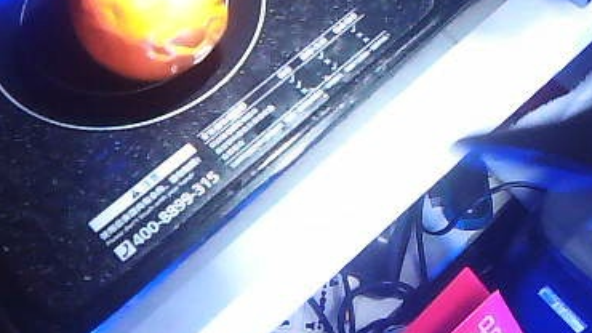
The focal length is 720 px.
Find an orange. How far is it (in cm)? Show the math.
Location: (149, 12)
Endpoints: (72, 0), (226, 0)
Size in the image = 226 - 72 = 154 px
True size ≈ 7.1 cm
Depth = focal length * true size / size in the image = 720 * 7.1 / 154 = 33.2 cm
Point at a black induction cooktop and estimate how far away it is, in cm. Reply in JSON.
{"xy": [10, 184], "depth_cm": 35.9}
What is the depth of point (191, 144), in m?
0.366
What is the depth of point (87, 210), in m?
0.350
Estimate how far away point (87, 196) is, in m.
0.354
